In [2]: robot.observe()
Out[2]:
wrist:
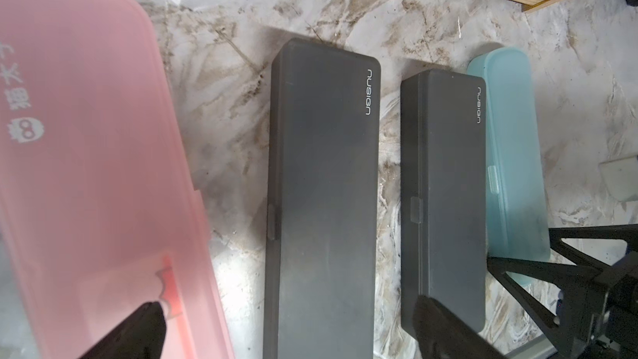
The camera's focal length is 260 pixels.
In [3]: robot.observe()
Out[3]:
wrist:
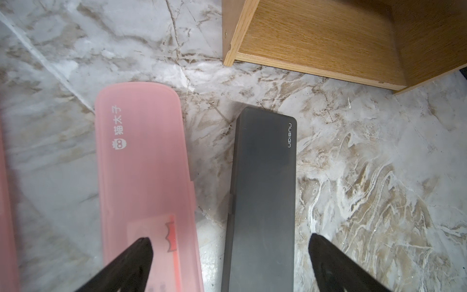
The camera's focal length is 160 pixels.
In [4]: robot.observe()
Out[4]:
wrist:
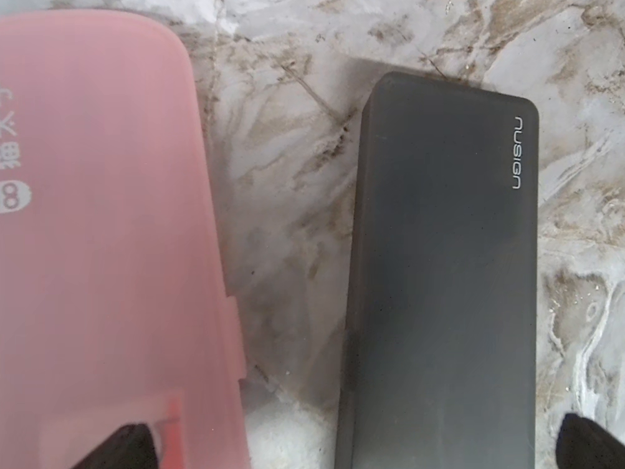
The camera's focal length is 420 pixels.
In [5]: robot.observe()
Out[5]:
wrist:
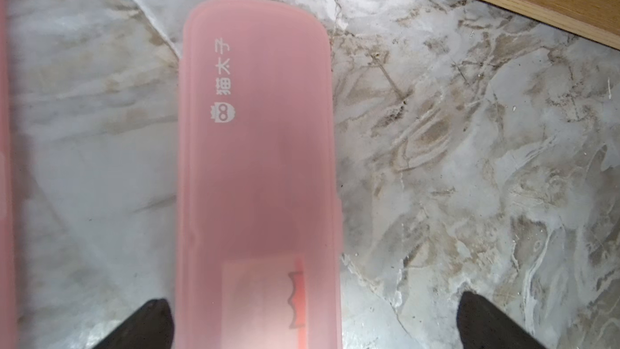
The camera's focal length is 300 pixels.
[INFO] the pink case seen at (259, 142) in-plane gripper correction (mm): 26 left, 24 up
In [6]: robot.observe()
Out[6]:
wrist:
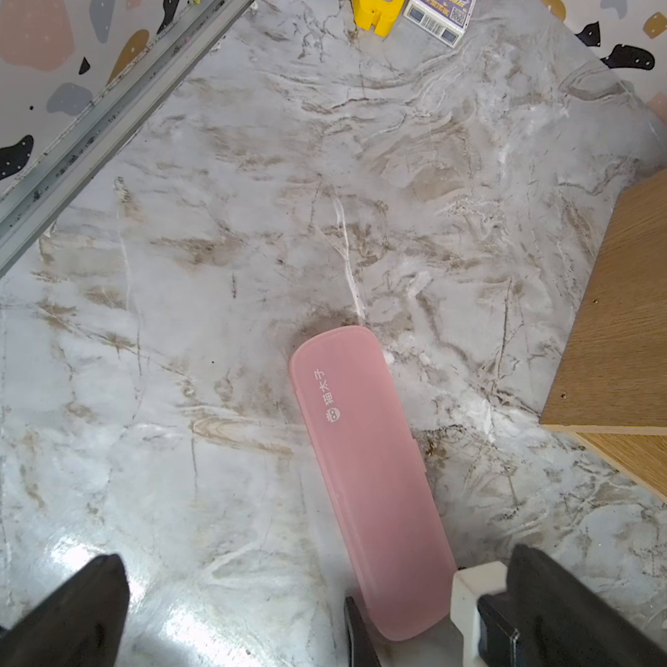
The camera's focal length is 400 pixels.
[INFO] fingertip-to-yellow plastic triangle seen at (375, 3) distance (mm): 438
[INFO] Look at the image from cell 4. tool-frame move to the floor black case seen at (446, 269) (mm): 32 right, 2 up, 60 forward
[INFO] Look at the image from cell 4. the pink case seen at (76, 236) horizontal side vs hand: left
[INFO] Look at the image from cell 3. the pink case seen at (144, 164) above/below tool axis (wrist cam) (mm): 13 up
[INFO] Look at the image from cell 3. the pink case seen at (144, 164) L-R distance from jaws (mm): 77 left
